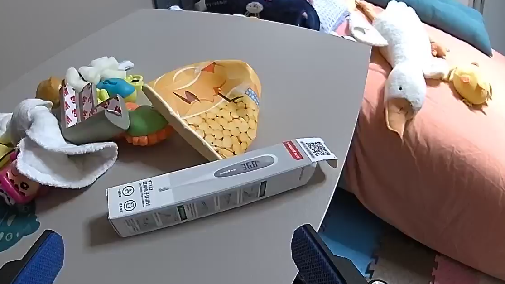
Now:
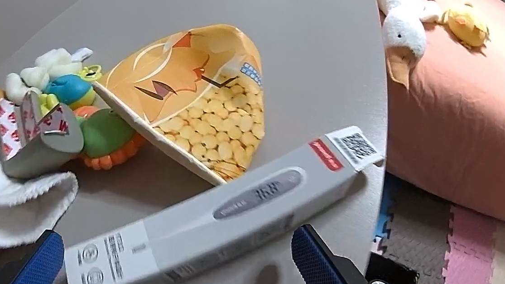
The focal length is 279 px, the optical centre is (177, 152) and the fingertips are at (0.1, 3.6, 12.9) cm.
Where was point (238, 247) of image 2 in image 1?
[228, 200]
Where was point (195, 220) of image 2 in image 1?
[202, 176]
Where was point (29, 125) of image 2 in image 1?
[86, 107]
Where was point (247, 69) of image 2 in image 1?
[250, 92]
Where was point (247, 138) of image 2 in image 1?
[243, 137]
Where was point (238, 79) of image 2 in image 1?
[242, 98]
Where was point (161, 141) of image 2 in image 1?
[186, 129]
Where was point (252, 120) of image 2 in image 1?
[248, 126]
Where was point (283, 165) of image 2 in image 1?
[263, 152]
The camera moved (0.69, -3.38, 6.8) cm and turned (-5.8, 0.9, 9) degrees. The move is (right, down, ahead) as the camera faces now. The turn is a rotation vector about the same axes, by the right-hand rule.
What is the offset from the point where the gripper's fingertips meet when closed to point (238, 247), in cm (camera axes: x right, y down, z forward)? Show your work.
In image 1: (228, 200)
Lens distortion: small
With the camera's turn undone = (228, 200) rotated by (5.8, -0.9, -9) degrees = (228, 163)
Disparity in y = 163 - 247 = -84 px
Pixels from centre = 163 - 152 = 11 px
Depth = (focal length * move down - pixels from centre * move ahead) / disparity = (279 * (-3.38) - 11 * 6.8) / (-84) = (-943.02 - 74.8) / (-84) = -1017.82 / (-84) = 12.1 cm
Right of the camera: about 2.8 cm
Down from the camera: about 4.4 cm
Offset = (right, down, depth) - fingertips = (2.8, 4.4, 12.1) - (0.1, 3.6, 12.9) = (2.7, 0.8, -0.8) cm
If I closed now, would that point be between the fingertips? maybe
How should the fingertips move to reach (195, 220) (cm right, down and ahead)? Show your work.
In image 1: (202, 176)
Lens distortion: small
With the camera's turn undone = (202, 176) rotated by (5.8, -0.9, -9) degrees = (199, 144)
Disparity in y = 144 - 220 = -76 px
Pixels from centre = 144 - 152 = -8 px
Depth = (focal length * move down - pixels from centre * move ahead) / disparity = (279 * (-3.38) - (-8) * 6.8) / (-76) = (-943.02 - (-54.4)) / (-76) = -888.62 / (-76) = 11.7 cm
Right of the camera = (x - centre x) * depth / focal length = (195 - 177) * 11.7 / 279 = 0.8 cm
Down from the camera = (y - centre y) * depth / focal length = (220 - 152) * 11.7 / 279 = 2.9 cm
Offset = (right, down, depth) - fingertips = (0.8, 2.9, 11.7) - (0.1, 3.6, 12.9) = (0.7, -0.7, -1.2) cm
If I closed now, would that point be between the fingertips? maybe
